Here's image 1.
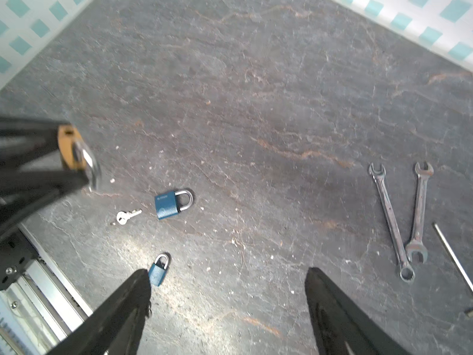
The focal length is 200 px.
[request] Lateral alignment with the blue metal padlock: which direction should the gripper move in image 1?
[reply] left
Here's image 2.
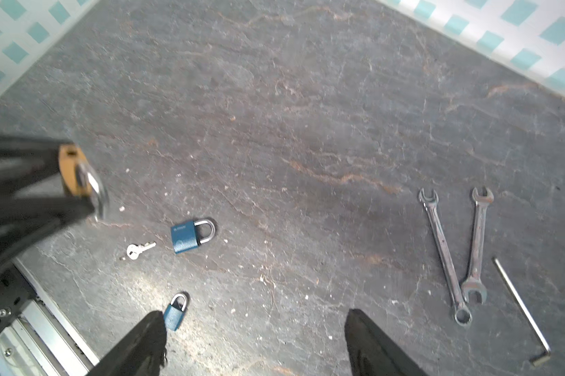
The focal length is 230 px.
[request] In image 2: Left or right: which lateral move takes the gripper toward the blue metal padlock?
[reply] left
